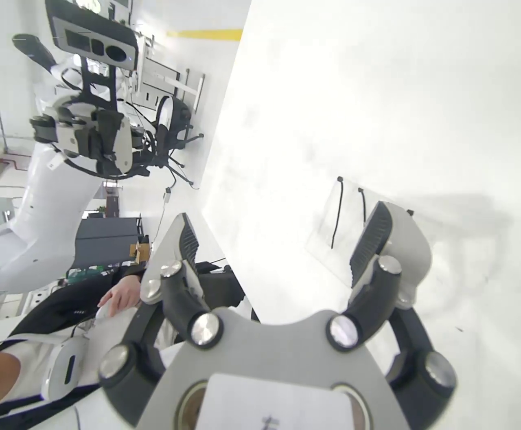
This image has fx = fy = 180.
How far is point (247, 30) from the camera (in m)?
0.394
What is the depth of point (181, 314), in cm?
6.4
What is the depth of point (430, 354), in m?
0.062
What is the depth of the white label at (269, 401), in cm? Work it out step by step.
Physical size ≈ 3.6 cm
Edge pixels: (203, 401), (350, 401)
Apparent size = 350 - 203 = 147 px
Distance = focal length × physical size / apparent size = 180 × 3.6 / 147 = 4.4 cm
